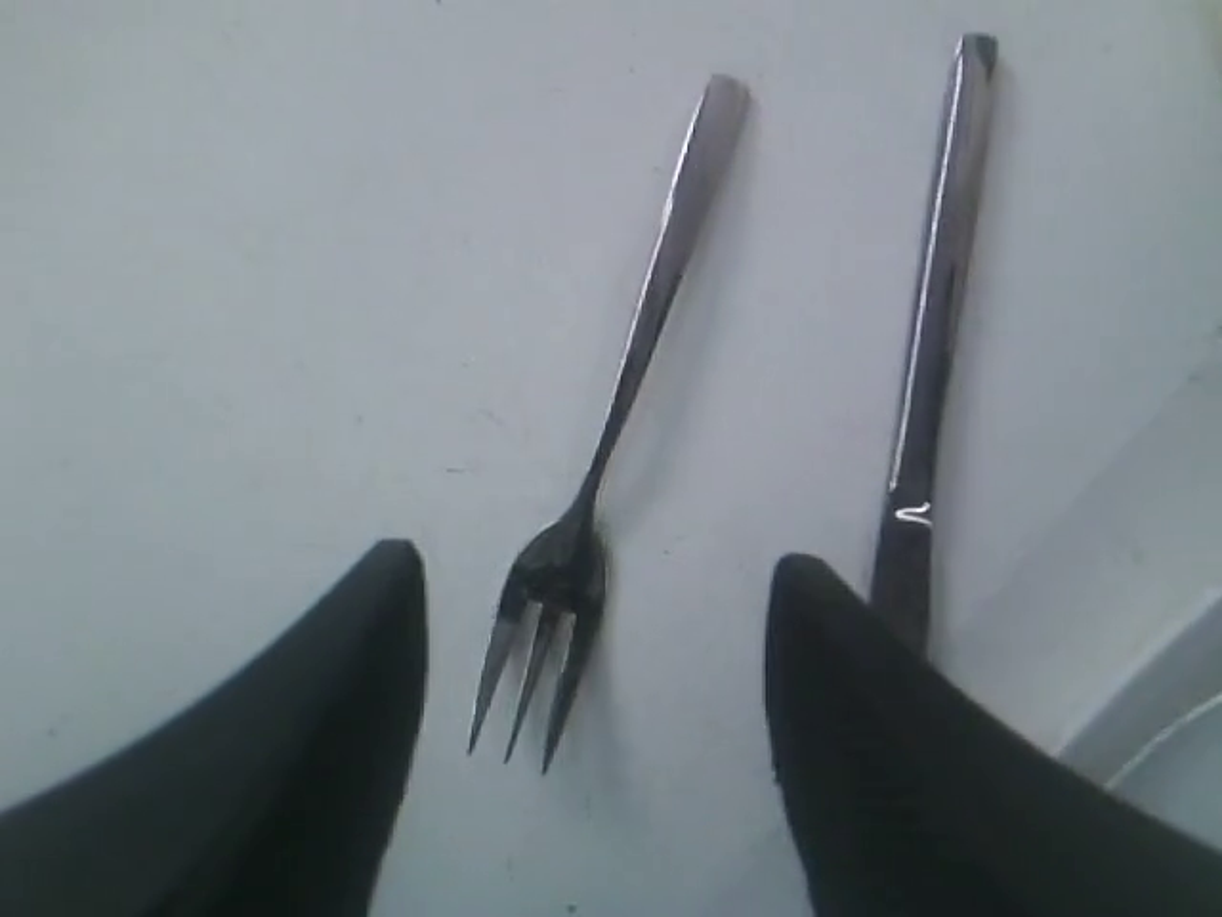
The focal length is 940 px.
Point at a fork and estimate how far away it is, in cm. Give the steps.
Pixel: (558, 574)
Edge pixels: (505, 758), (708, 81)
Apparent span = √((708 - 505)² + (758 - 81)²) = 707 px
Real span ≈ 16.9 cm
Distance from the camera = focal length · real span / apparent span = 940 · 16.9 / 707 = 22.5 cm
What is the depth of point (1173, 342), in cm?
23.4
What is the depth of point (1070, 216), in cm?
23.4
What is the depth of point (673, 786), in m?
0.23
